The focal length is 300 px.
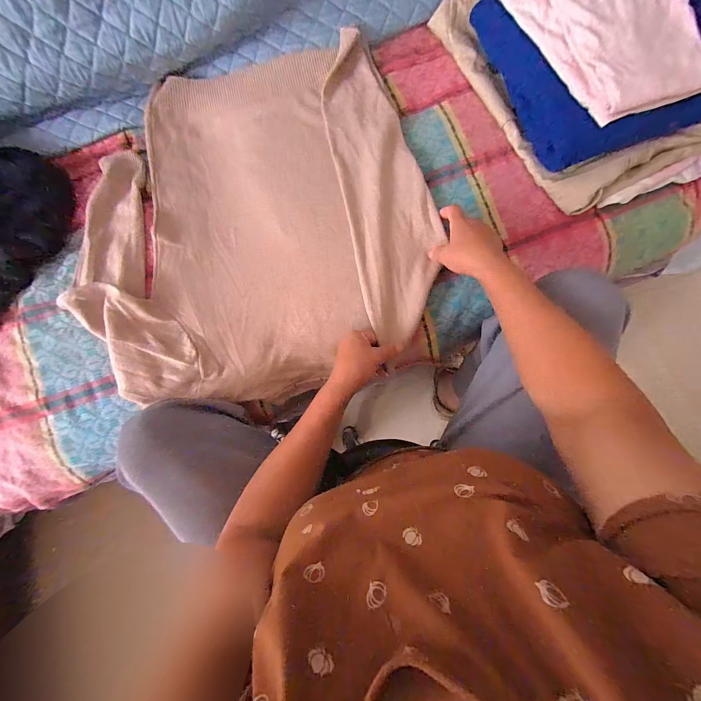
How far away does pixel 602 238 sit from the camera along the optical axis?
501 millimetres

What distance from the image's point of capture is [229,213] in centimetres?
52.1

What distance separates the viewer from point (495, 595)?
18.5 cm

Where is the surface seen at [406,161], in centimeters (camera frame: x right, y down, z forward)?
(9.1, -31.0, 49.4)

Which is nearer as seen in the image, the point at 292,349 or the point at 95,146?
the point at 292,349

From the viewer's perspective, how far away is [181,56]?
52.0cm

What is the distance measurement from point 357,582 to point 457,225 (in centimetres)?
43.4

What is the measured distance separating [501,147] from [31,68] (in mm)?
765

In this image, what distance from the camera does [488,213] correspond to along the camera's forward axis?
50.0 centimetres

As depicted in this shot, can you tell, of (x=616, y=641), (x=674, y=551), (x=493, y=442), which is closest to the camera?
(x=616, y=641)

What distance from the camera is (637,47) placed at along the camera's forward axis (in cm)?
40.6

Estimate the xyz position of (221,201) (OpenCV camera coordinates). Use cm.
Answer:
(-22.6, -26.2, 52.8)

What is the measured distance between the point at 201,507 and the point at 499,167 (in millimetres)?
701

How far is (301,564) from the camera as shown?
24.1 cm

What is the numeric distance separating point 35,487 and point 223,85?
779 millimetres

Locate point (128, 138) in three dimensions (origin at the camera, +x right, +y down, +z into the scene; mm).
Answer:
(-413, -394, 561)

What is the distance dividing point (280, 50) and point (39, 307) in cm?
61.3

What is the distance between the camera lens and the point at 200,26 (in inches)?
19.36

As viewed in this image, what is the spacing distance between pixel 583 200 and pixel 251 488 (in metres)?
0.648

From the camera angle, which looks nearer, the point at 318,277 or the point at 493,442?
the point at 493,442

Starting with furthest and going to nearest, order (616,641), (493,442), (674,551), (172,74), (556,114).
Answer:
(172,74) > (556,114) > (493,442) > (674,551) > (616,641)

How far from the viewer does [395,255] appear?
0.492 meters

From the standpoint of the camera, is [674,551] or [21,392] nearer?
[674,551]
